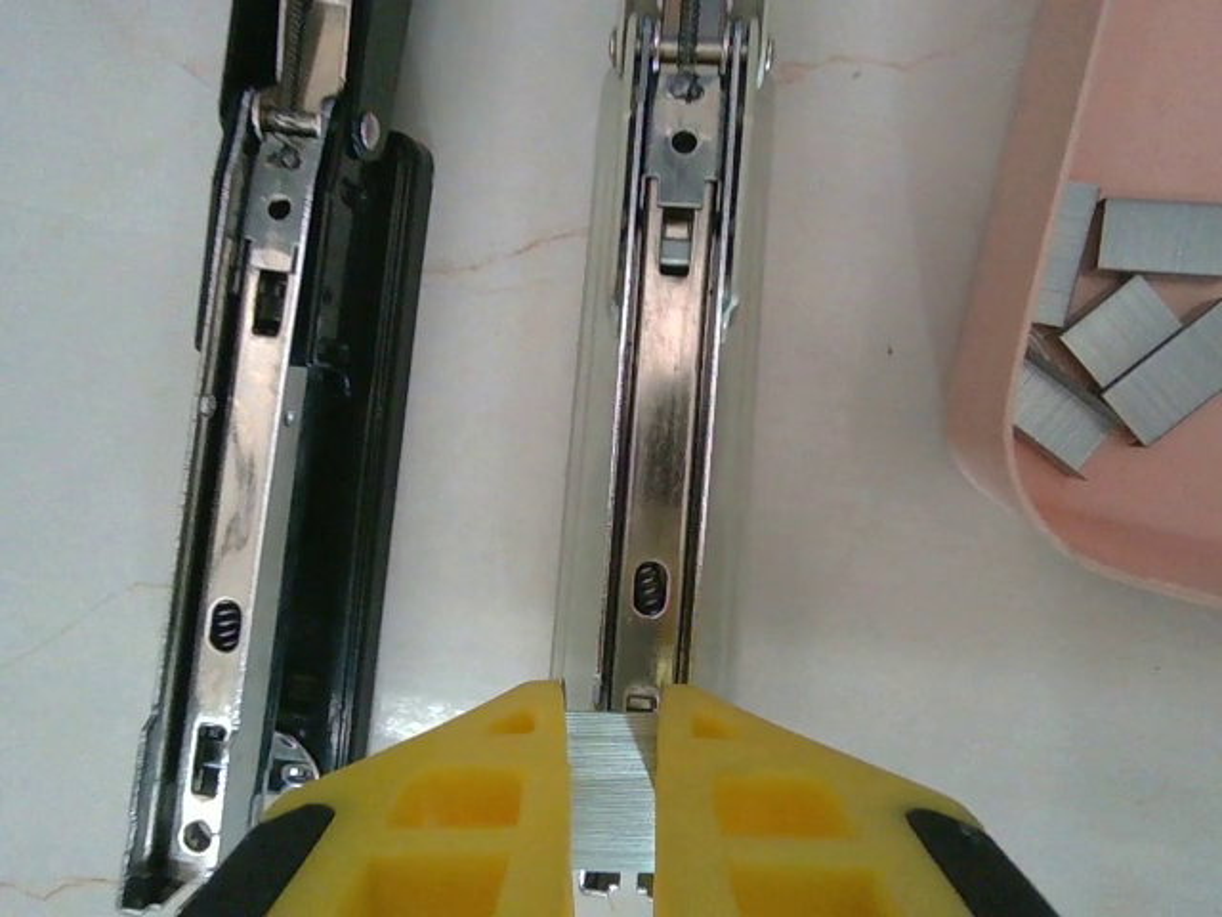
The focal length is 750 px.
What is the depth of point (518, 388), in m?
0.15
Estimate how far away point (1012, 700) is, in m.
0.14
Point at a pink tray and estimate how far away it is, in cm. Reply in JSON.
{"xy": [1117, 106], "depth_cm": 13.5}
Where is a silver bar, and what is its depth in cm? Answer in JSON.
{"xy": [1131, 323], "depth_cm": 13.1}
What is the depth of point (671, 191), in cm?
11.7
